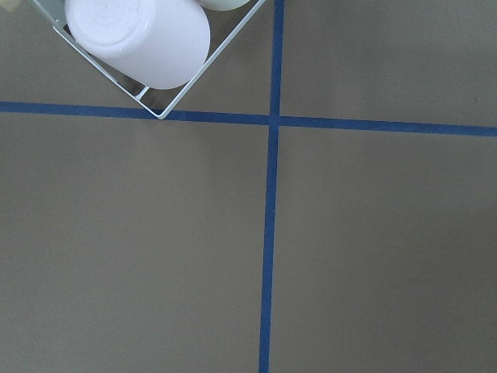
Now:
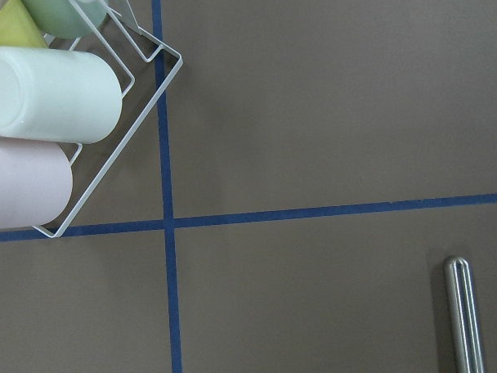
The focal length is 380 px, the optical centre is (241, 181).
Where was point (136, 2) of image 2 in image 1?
out of view
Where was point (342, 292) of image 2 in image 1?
[440, 212]
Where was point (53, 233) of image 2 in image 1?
[157, 114]
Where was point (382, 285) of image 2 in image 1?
[481, 210]
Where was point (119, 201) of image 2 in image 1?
[226, 91]
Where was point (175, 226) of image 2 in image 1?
[280, 123]
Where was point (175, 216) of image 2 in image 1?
[281, 113]
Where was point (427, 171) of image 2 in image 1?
out of view
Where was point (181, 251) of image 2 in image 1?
[283, 150]
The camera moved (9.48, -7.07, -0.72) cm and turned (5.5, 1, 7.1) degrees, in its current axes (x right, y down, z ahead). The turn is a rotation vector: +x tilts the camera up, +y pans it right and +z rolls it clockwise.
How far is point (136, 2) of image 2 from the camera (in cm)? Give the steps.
Match in image 1: out of view, so can't triangulate
Depth by eye ≈ 41.4 cm
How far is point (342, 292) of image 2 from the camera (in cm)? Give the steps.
Match in image 1: (440, 212)
Lens distortion: small
With the camera's turn undone = (440, 212) rotated by (-5.5, -1, -7.1) degrees = (438, 224)
Parallax in x = 438 - 342 = 96 px
Pixels from centre = 438 - 241 = 197 px
Depth = (focal length * move right - pixels from centre * move ahead) / parallax = (380 * 9.48 - 197 * (-0.72)) / 96 = (3602.4 - (-141.84)) / 96 = 3744.24 / 96 = 39.0 cm
